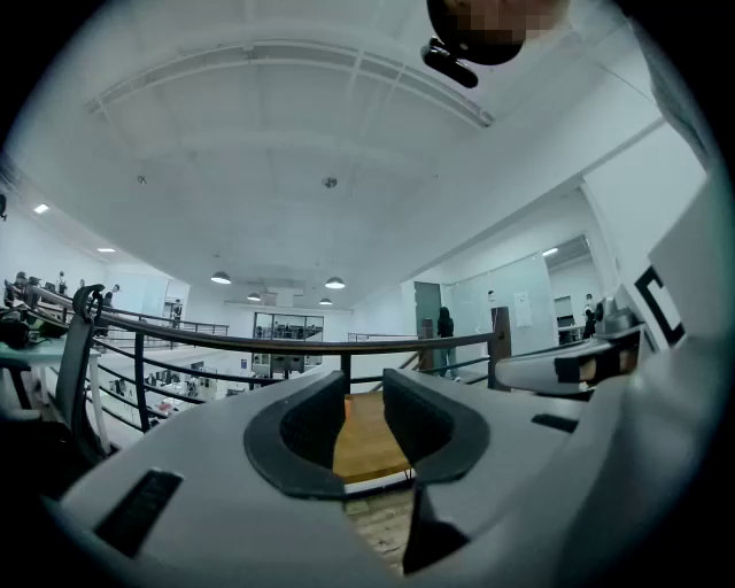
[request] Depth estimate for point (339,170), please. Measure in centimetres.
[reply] Close to 227 cm.
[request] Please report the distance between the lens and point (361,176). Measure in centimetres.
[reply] It's roughly 238 cm from the lens.
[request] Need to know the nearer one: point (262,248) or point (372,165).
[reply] point (372,165)
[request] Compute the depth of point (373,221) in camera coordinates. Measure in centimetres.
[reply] The depth is 344 cm.
